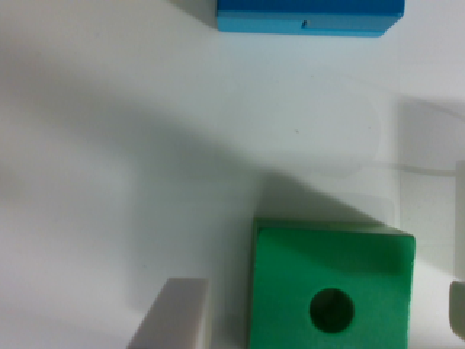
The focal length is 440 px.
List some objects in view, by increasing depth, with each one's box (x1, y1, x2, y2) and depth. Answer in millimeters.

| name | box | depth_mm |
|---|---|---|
| green block with hole | [250, 220, 416, 349] | 169 |
| blue block | [217, 0, 405, 36] | 171 |

